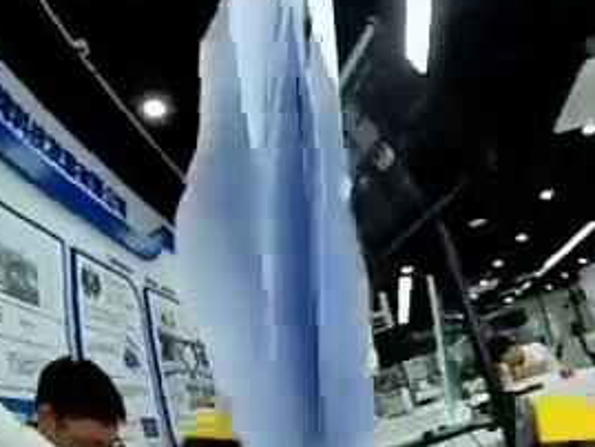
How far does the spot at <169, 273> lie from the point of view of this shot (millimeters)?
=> 3388 millimeters
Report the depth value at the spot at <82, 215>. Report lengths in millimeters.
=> 2400 millimeters
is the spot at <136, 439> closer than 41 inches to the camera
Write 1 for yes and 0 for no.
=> 0
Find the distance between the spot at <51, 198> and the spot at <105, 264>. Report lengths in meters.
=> 0.53 meters
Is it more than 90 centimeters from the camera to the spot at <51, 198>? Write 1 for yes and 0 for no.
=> 1
